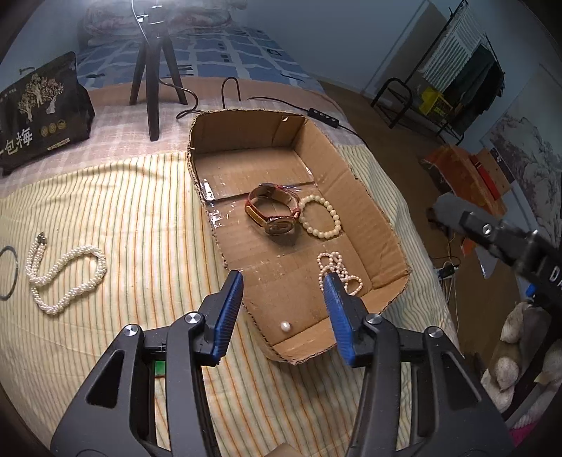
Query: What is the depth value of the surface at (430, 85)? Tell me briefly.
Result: It's about 135.3 centimeters away.
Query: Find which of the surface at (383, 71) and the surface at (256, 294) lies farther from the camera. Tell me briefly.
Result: I'd go with the surface at (383, 71).
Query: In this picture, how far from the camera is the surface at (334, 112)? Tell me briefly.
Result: Looks like 48.1 centimeters.
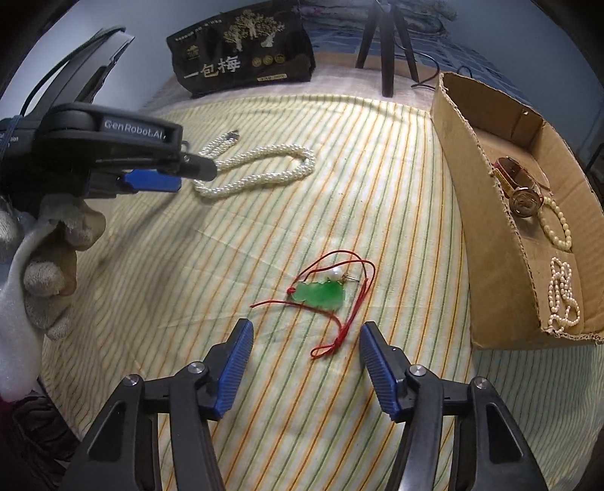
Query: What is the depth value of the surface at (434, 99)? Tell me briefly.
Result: It's about 16.9 centimeters away.
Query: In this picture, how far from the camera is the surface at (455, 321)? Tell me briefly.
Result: Looks like 11.7 centimeters.
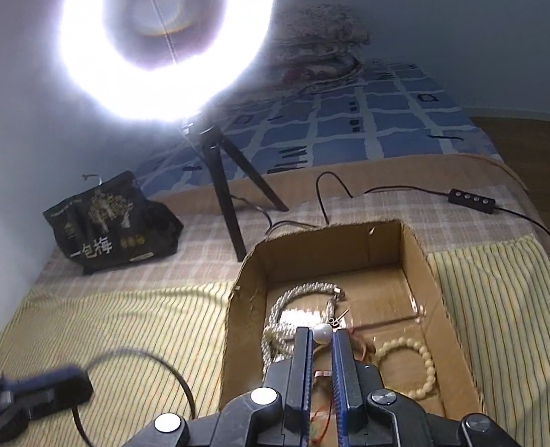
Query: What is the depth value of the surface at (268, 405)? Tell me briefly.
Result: It's about 7.1 centimeters away.
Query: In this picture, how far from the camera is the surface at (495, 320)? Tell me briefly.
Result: Looks like 22.9 centimeters.
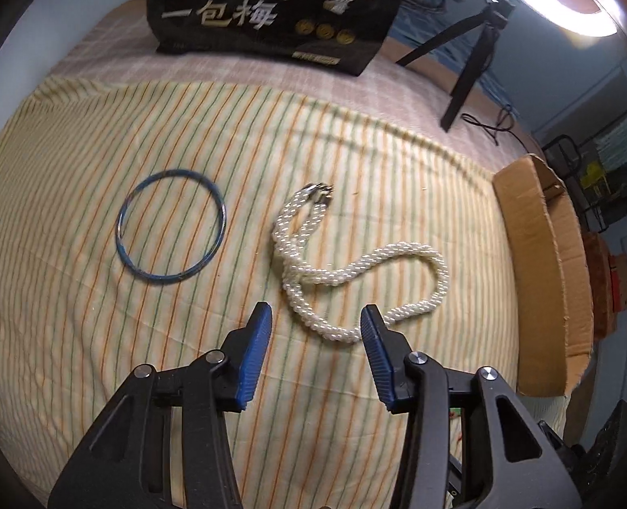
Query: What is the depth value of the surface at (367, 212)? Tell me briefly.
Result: It's about 16.4 centimeters away.
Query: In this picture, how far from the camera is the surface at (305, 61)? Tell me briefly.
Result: Looks like 19.4 centimeters.
